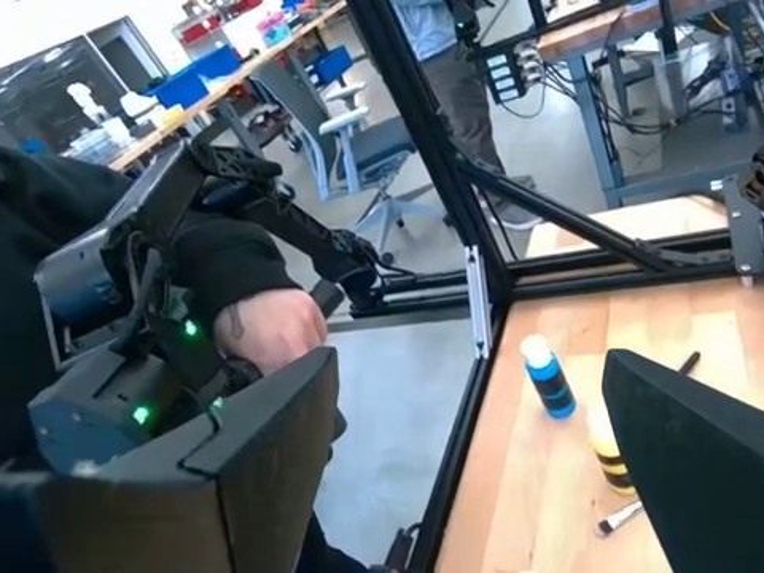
**Question:** Is the white cap at [537, 355] leftwards compared to the claw?
**Answer:** No.

**Question:** Given the gripper's current pointing direction, how far ahead of the fingertips is the white cap at [537, 355]? Use centimetres. Round it.
**Answer:** 37

